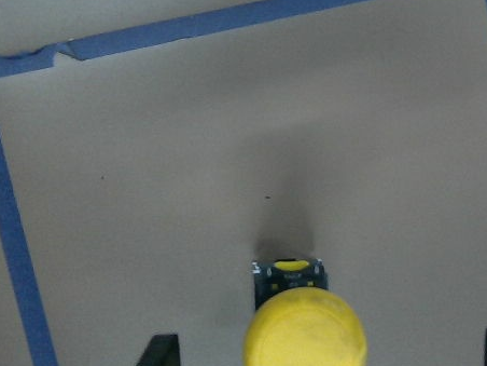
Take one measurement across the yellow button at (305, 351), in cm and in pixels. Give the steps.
Real size ≈ 3.9 cm
Edge pixels: (244, 351), (366, 351)
Size in the image = 366 - 244 = 122 px
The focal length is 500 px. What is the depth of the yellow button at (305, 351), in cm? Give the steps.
Depth = focal length · real size / size in the image = 500 · 3.9 / 122 = 16.0 cm
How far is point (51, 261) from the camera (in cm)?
21.8
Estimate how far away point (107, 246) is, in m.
0.220
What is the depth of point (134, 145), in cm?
22.3
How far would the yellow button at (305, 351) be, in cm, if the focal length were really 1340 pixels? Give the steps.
Depth = focal length · real size / size in the image = 1340 · 3.9 / 122 = 42.8 cm
